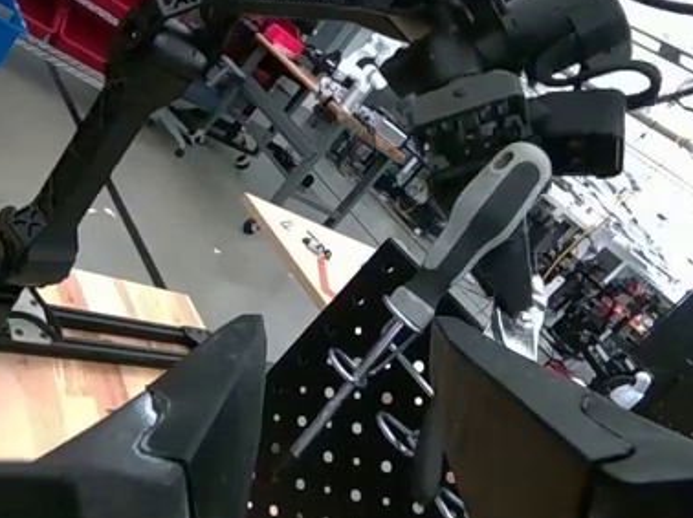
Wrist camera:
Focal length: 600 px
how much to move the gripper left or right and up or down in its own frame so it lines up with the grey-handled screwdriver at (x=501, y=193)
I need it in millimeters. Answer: Right: 86 mm, down: 23 mm
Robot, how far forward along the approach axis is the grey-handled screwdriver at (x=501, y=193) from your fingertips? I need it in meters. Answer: 0.166 m
